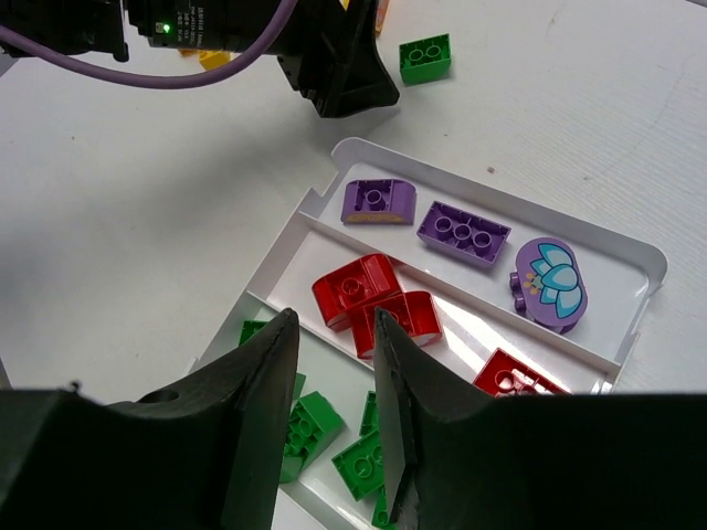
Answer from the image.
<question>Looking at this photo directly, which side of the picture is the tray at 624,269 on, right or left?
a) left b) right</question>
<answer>b)</answer>
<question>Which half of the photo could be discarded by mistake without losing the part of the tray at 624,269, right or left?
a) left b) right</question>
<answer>a)</answer>
